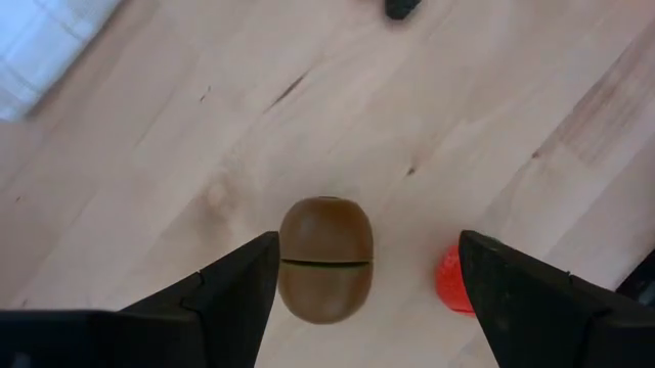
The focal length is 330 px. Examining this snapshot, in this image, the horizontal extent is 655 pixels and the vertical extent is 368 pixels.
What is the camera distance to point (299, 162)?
0.20 metres

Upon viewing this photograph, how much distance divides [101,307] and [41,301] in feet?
0.13

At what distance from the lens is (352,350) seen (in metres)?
0.21

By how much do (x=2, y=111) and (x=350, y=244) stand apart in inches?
8.43

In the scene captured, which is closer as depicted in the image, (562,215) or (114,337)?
(114,337)

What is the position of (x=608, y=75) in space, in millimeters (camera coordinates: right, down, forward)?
(166, -67, 195)

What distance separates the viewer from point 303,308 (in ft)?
0.54

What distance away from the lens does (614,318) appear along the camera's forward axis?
0.05 meters

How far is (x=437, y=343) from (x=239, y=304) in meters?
0.17

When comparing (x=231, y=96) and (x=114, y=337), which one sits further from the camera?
(x=231, y=96)

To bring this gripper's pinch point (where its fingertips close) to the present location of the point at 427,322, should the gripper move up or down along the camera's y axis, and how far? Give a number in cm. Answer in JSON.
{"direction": "down", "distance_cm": 6.5}

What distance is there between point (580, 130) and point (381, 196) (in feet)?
0.41

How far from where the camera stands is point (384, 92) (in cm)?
19.8

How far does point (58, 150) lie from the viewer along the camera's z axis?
0.666 ft

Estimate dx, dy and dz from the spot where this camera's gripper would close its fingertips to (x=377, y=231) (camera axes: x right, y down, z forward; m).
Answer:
(0.018, 0.008, 0.093)

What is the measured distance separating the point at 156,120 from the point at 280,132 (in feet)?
0.25

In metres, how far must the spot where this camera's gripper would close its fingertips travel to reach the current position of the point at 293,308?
0.08

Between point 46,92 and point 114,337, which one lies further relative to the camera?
point 46,92

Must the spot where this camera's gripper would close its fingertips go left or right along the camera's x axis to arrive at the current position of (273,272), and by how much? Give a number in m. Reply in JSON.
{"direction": "left", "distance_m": 0.027}

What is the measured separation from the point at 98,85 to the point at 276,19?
4.57 inches

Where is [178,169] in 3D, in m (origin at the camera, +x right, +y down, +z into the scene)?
(-0.093, -0.011, 0.203)

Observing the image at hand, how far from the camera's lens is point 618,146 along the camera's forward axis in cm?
19.8

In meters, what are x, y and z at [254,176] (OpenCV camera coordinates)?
(-0.046, -0.007, 0.202)

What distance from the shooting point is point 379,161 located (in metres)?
0.20

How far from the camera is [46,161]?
0.667ft
